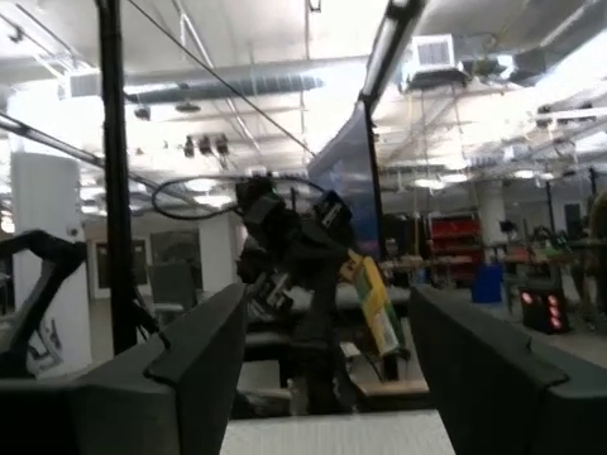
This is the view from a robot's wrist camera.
> What is the true 3D distance from the surface at (449,206) to the surface at (482,172)?
0.60 m
> From where this photo was taken, how far away is the surface at (92,226)?
4.57 m
> Relative to the camera, is the surface at (277,81) nearer than the surface at (218,176)? Yes or no?
yes
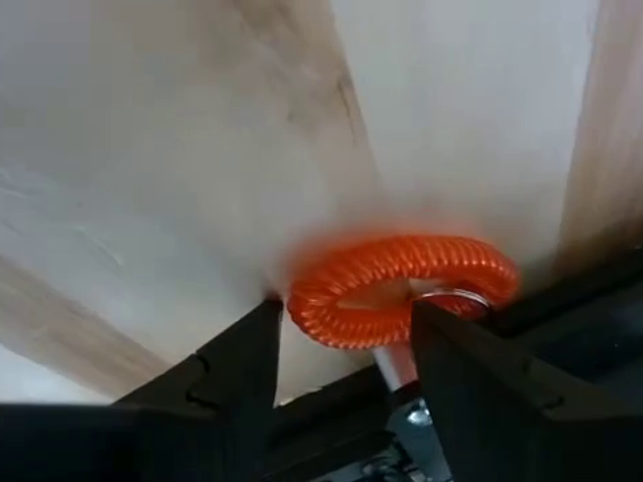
> What is the true 3D distance from the surface at (251,245) to the surface at (197,181)?
0.02 m
> From where this photo was taken, how far away is the surface at (251,245)?
0.09 m
> Relative to the camera, is the surface at (54,447) nearer than the surface at (172,225)? Yes or no?
yes
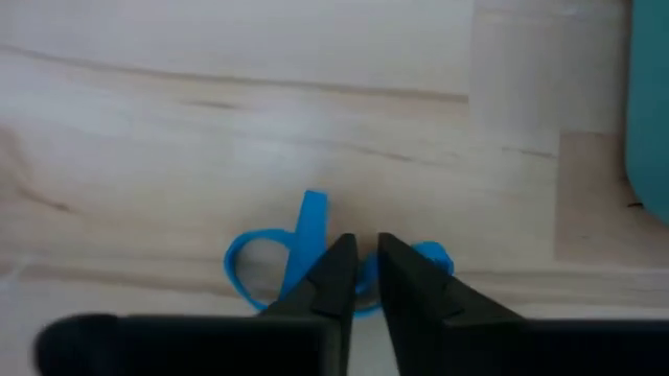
> What is the true 3D distance from the surface at (419,262) to the surface at (401,29)?
0.07 m
> From where this photo was taken, how far away is the surface at (135,74)?
0.10 m
> Relative to the camera, is the surface at (419,262) nearer than the surface at (375,107)? Yes or no?
yes
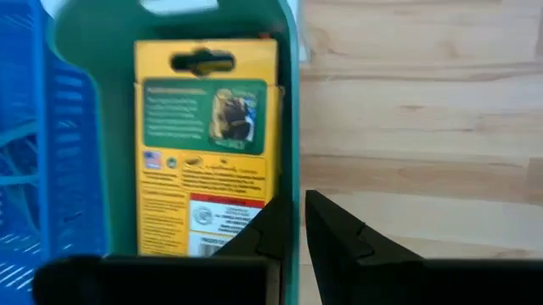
> What is the true 3D distance from the surface at (371,48) to the surface at (482,141)?
0.13 m
> From where this photo was taken, how far away is the surface at (278,222)?
0.08 m
